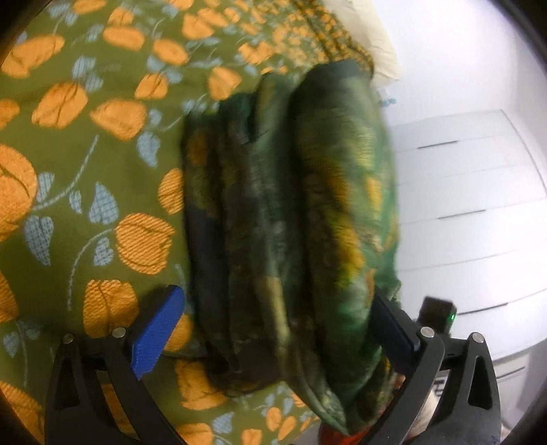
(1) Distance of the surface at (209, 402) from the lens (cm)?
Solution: 10
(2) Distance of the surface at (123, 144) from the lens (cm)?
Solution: 8
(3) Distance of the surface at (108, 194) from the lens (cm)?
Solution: 7
